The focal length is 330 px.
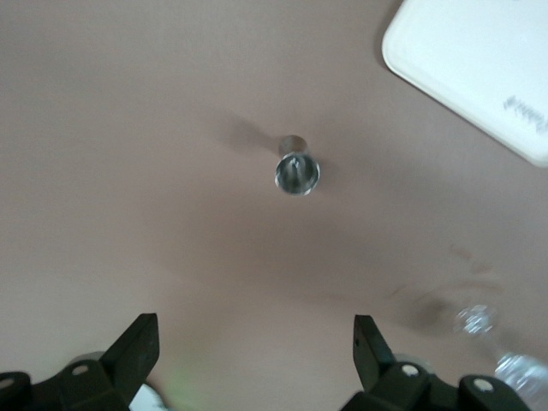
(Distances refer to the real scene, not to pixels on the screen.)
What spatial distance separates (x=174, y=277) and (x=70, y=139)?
0.254m

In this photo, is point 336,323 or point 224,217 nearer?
point 224,217

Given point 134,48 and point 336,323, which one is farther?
point 336,323

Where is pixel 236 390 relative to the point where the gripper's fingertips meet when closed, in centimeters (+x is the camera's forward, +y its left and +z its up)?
(48.0, 6.8, -29.3)

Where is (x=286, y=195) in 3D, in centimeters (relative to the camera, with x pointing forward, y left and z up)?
(48.8, -1.4, 2.0)

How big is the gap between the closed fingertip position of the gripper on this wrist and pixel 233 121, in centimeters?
33.7

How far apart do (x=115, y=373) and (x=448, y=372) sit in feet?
2.286

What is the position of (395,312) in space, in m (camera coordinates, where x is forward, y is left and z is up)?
(0.574, -0.206, -0.179)

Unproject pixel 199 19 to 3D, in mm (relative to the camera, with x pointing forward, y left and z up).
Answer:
(397, 94, 229)

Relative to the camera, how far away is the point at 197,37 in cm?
40.5

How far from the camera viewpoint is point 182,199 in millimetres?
488

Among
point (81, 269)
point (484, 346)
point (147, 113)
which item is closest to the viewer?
point (147, 113)

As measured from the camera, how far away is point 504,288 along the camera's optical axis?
0.558 meters

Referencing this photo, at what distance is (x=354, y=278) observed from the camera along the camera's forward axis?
1.791 ft

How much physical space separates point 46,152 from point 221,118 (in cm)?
25.0

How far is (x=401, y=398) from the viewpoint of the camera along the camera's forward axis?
3.58 inches

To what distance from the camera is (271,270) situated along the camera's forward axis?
538 millimetres

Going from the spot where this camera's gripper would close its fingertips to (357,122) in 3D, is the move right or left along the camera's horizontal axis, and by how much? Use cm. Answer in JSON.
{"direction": "right", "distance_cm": 11.9}

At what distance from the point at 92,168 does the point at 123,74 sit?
5.47 inches

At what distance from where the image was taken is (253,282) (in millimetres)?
546

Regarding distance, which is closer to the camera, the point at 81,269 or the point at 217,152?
the point at 217,152

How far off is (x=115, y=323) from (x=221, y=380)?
8.90 inches

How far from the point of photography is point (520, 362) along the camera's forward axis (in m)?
0.484

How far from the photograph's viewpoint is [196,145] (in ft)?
1.498

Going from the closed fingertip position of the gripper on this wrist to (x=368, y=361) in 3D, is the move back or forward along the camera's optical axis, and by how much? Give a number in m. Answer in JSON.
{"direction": "back", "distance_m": 0.038}

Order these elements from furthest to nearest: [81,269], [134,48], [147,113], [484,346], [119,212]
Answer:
[484,346] > [81,269] > [119,212] > [147,113] > [134,48]

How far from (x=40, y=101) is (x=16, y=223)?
0.195m
